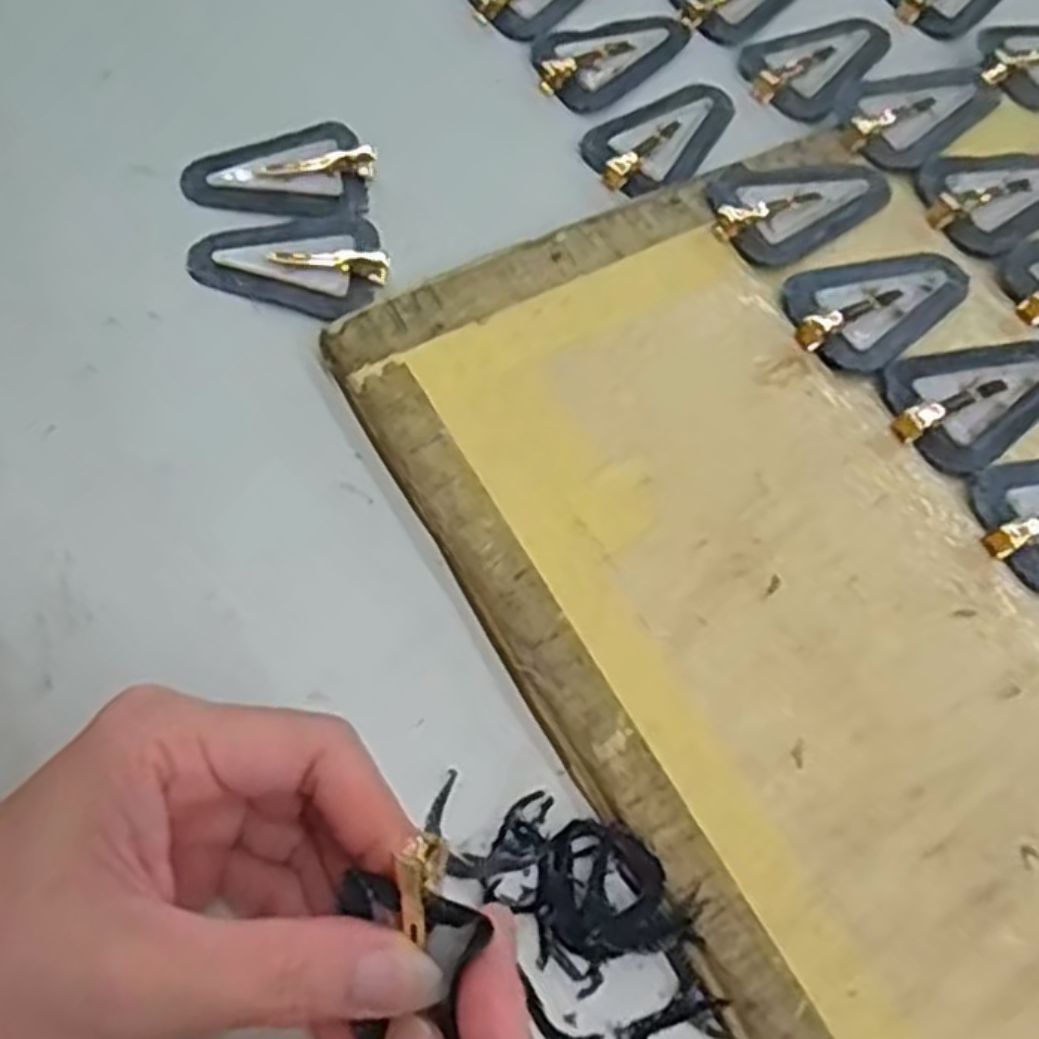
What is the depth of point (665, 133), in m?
0.364
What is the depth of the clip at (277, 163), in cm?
35.6
